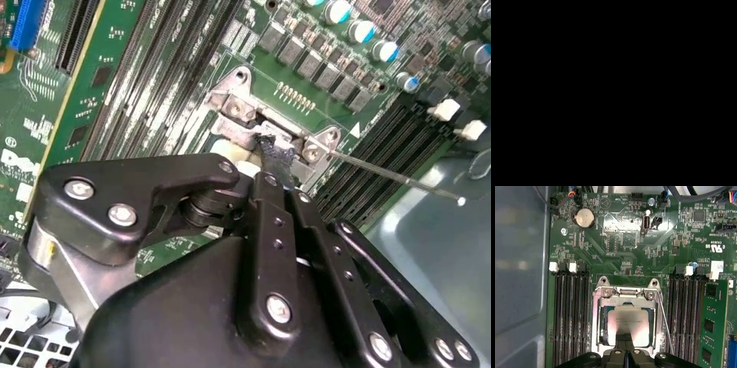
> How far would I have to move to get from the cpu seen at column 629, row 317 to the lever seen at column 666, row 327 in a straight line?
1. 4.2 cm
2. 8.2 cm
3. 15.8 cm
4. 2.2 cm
1
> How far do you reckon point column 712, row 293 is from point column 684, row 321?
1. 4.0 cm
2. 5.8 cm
1
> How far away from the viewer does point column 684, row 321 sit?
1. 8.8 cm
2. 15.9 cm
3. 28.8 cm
2
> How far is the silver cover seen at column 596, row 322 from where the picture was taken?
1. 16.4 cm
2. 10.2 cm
1
